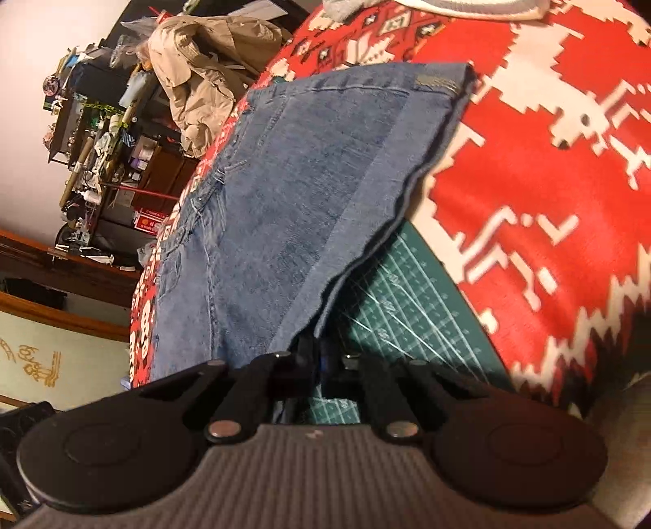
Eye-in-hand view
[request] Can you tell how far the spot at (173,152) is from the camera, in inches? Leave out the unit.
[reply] 60.4
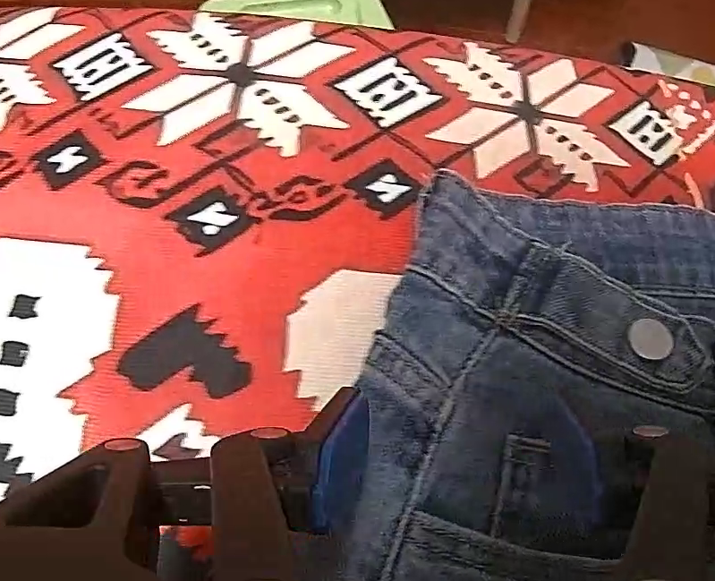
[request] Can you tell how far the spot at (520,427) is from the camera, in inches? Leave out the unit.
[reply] 7.6
